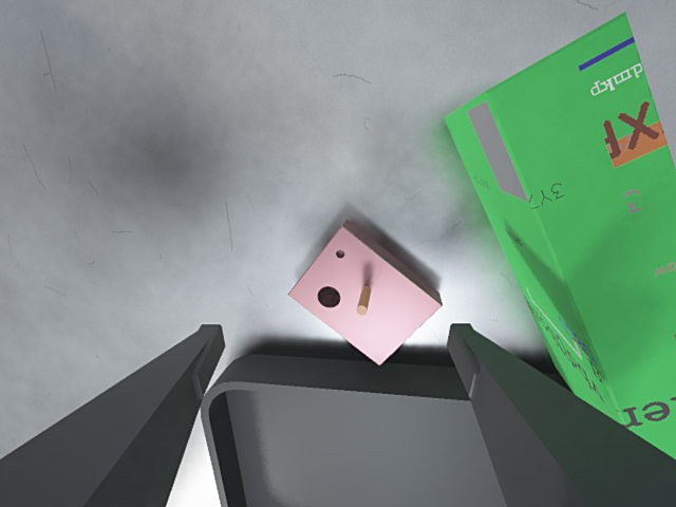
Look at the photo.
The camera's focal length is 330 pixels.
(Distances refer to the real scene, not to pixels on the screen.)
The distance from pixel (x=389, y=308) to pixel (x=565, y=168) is 10.9 centimetres.
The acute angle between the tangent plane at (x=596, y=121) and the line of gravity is 90°.
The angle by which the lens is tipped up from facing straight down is 21°.
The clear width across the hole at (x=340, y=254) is 0.5 centimetres.
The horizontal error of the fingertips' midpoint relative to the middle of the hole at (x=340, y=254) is 2.0 centimetres.
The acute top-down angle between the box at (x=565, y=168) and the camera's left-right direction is 61°.
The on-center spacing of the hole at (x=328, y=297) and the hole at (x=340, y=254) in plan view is 2.6 centimetres.
